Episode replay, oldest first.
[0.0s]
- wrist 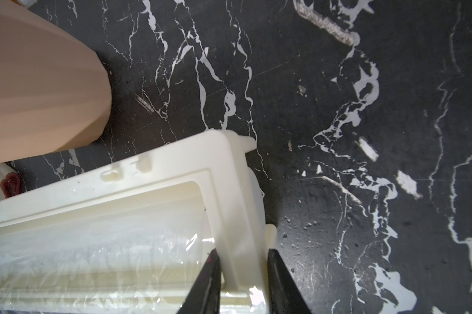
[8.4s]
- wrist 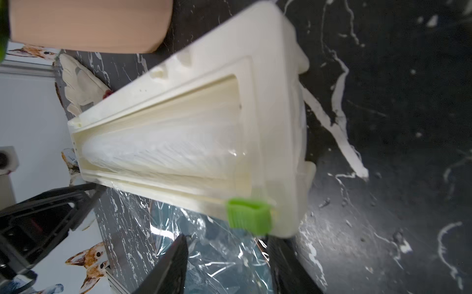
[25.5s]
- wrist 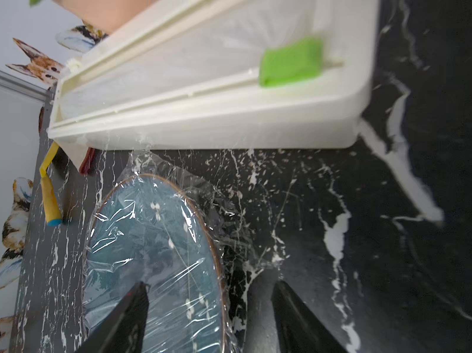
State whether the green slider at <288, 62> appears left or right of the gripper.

right

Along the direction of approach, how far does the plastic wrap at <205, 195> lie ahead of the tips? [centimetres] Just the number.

11

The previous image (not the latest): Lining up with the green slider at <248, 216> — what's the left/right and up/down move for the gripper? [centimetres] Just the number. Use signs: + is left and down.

[-1, -3]

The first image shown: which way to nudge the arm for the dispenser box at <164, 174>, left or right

left

